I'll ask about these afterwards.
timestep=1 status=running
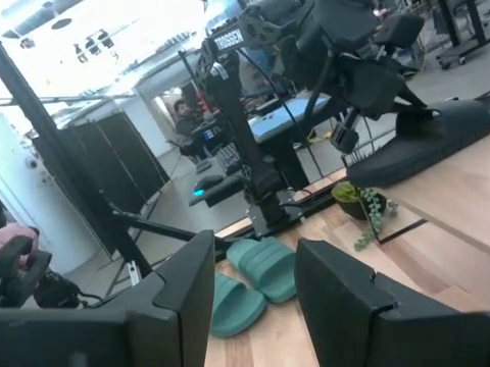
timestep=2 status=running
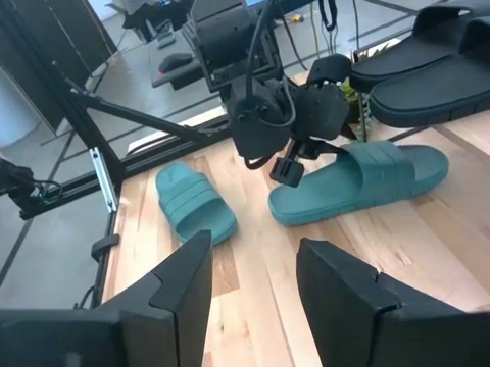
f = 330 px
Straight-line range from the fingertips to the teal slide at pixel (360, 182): forty-one centimetres.
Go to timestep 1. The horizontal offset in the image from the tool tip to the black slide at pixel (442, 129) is twenty-eight centimetres to the right.
